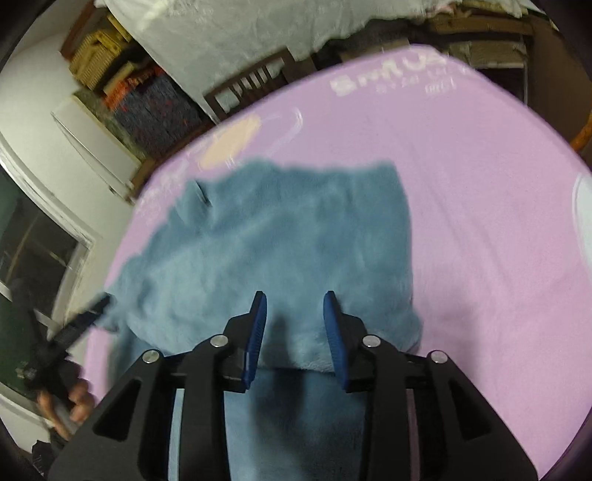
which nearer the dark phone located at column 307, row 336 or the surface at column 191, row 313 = no dark phone in view
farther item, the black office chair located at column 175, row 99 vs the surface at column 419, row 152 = not in view
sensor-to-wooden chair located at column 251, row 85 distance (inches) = 27.4
